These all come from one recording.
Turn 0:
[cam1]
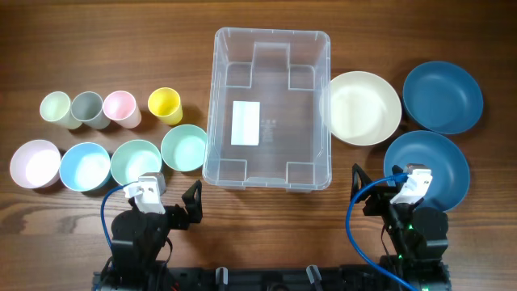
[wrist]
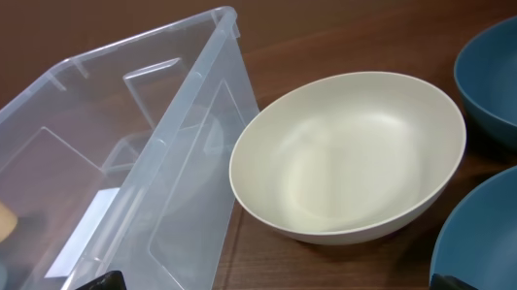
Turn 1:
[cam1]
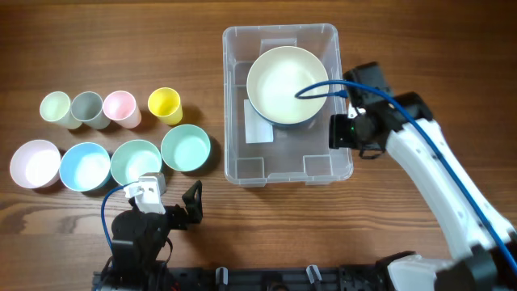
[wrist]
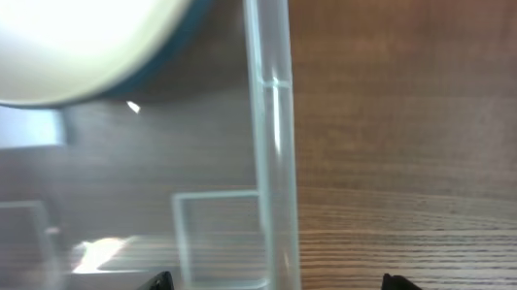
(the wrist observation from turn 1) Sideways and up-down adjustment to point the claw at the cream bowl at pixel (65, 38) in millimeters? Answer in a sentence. Aiming the tool tip at the cream bowl at pixel (65, 38) without moving forward requires 133mm to the left and 67mm up.
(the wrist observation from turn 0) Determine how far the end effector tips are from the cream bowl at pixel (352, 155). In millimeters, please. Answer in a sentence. The distance separating the cream bowl at pixel (352, 155) from the fingertips is 240mm.
